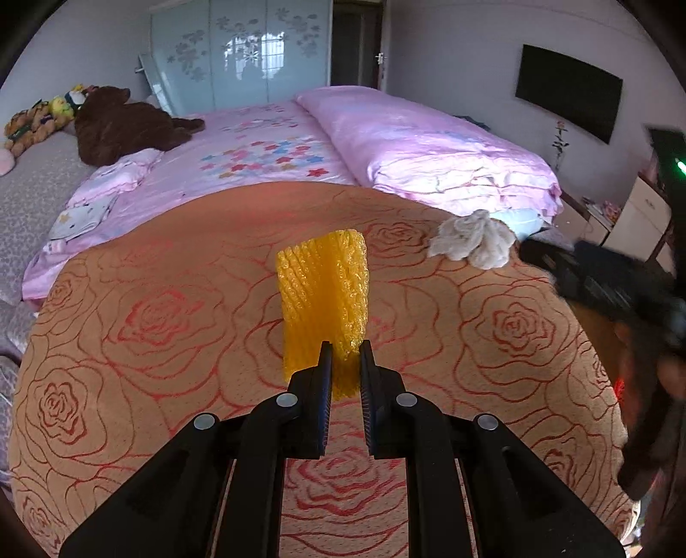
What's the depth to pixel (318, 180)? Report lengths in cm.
64.5 cm.

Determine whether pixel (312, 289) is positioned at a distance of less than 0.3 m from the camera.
Yes.

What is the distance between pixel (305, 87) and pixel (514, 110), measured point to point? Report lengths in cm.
242.4 cm.

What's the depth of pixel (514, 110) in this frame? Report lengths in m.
1.495 m.

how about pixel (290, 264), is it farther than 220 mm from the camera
No.

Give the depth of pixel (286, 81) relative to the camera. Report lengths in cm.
248.8 cm.

